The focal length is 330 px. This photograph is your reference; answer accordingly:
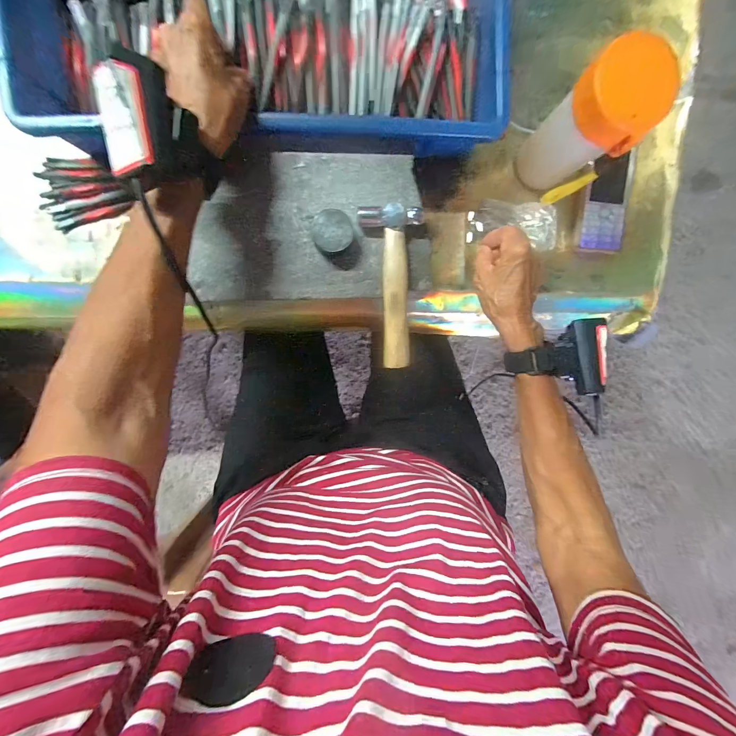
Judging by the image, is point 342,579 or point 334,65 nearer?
point 342,579

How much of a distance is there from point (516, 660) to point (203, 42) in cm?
43.2

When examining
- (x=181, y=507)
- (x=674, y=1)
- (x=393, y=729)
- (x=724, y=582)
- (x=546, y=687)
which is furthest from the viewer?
(x=724, y=582)

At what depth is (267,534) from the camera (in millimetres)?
234

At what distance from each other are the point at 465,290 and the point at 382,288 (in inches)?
4.87

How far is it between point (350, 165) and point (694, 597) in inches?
67.80

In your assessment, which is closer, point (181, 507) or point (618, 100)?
point (618, 100)

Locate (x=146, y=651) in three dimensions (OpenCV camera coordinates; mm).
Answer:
(-96, 122, 143)

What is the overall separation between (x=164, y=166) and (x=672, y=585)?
170.6 cm

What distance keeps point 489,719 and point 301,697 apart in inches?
3.39

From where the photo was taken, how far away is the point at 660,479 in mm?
1060

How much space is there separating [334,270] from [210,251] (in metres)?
0.12

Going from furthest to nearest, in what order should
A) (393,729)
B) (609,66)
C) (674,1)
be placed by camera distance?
(674,1) → (609,66) → (393,729)

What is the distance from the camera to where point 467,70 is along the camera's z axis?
327mm

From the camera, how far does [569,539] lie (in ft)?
0.95

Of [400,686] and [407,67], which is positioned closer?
[400,686]

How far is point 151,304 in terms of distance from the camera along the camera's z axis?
0.21 metres

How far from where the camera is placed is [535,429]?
1.046 ft

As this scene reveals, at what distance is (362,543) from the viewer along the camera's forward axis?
0.25m

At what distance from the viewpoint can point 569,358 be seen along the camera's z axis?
0.30 m

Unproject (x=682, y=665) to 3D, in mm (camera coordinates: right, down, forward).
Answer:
(177, 168, 186)

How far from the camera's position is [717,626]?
3.759 feet

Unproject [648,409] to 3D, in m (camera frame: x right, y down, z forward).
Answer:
(0.881, 0.131, 1.039)
